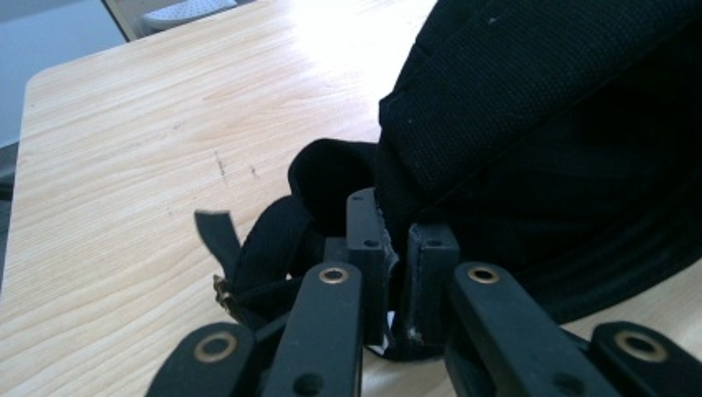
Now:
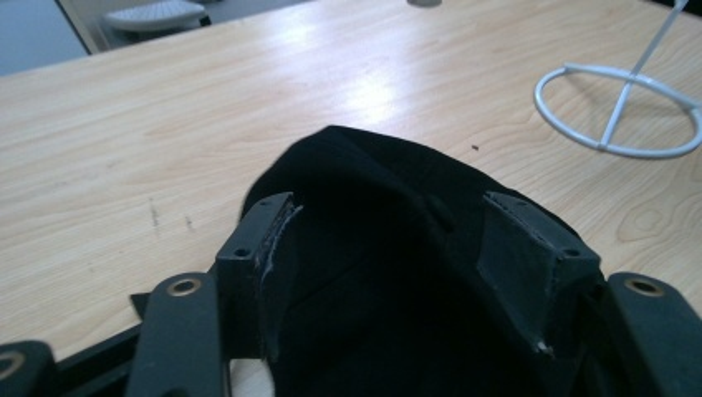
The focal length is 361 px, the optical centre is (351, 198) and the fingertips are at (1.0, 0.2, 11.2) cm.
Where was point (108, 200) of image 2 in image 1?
[178, 156]
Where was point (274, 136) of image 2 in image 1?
[325, 92]
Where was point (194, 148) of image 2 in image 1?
[251, 107]
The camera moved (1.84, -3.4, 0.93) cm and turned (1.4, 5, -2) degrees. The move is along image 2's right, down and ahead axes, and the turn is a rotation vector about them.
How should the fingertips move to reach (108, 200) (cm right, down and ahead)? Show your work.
Match in image 1: (178, 156)
Lens distortion: small
Without the rotation = (178, 156) rotated by (-1.4, -5, 2) degrees = (140, 156)
Disparity in y = 156 - 200 = -44 px
Pixels from centre = 156 - 198 = -42 px
Depth = (focal length * move down - pixels from centre * move ahead) / disparity = (361 * (-3.4) - (-42) * 0.93) / (-44) = (-1227.4 - (-39.06)) / (-44) = -1188.34 / (-44) = 27.0 cm
Right of the camera ≈ -18.4 cm
Down from the camera ≈ 0.2 cm
From the fingertips = (right, down, depth) - fingertips = (-18.4, 0.2, 27.0) - (1.0, 0.2, 11.2) = (-19.4, 0.0, 15.8) cm
Between the fingers? no
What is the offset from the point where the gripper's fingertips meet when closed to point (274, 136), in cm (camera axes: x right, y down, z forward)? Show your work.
Match in image 1: (325, 92)
Lens distortion: small
Without the rotation = (325, 92) rotated by (-1.4, -5, 2) degrees = (297, 99)
Disparity in y = 99 - 136 = -37 px
Pixels from centre = 99 - 198 = -99 px
Depth = (focal length * move down - pixels from centre * move ahead) / disparity = (361 * (-3.4) - (-99) * 0.93) / (-37) = (-1227.4 - (-92.07)) / (-37) = -1135.33 / (-37) = 30.7 cm
Right of the camera = (x - centre x) * depth / focal length = (274 - 351) * 30.7 / 361 = -6.5 cm
Down from the camera = (y - centre y) * depth / focal length = (136 - 198) * 30.7 / 361 = -5.3 cm
From the fingertips = (right, down, depth) - fingertips = (-6.5, -5.3, 30.7) - (1.0, 0.2, 11.2) = (-7.5, -5.5, 19.5) cm
Between the fingers? no
